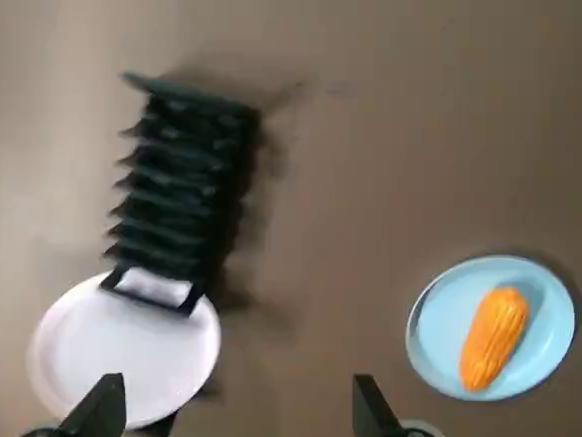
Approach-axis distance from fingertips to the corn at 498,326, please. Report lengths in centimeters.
26.1 centimeters.
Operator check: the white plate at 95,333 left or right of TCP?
Left.
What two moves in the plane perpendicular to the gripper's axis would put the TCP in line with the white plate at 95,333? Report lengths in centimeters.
Left by 17.6 centimeters; down by 7.6 centimeters.
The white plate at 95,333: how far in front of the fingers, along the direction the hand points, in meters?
0.261 meters.
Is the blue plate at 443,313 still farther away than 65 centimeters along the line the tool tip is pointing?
No.
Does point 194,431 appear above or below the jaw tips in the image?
Below.
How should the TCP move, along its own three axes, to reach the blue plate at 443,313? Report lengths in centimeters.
Right by 22.4 centimeters; down by 6.6 centimeters; forward by 30.3 centimeters.
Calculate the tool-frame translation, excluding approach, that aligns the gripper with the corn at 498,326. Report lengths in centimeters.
Right by 26.6 centimeters; down by 6.8 centimeters.
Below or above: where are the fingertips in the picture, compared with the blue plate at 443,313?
Below.
